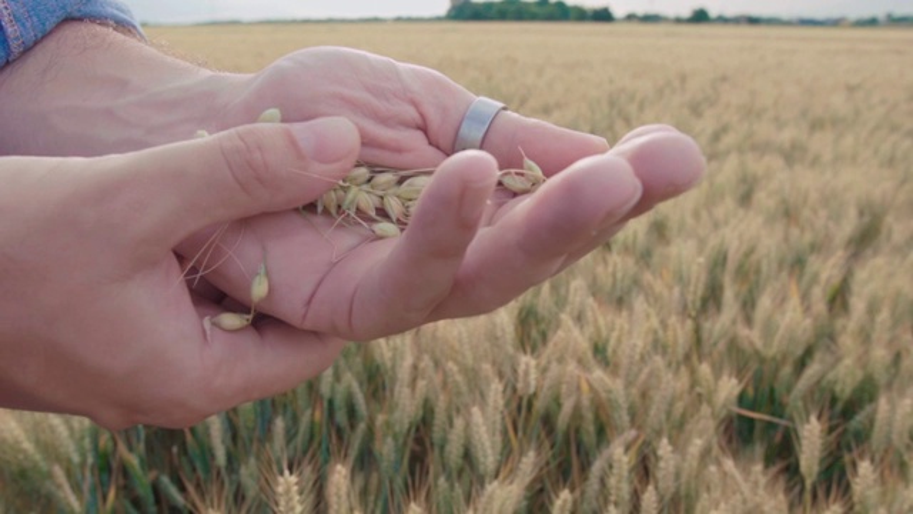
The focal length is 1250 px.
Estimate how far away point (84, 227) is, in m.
0.914
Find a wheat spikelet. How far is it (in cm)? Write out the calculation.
Position in the image: (495, 417)
Endpoints: (495, 379), (495, 459)
Apparent size = 459 - 379 = 80 px
Real size ≈ 7.0 cm
Distance = focal length · real size / apparent size = 1250 · 7.0 / 80 = 109.4 cm
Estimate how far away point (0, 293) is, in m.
0.919
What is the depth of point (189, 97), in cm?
118.7
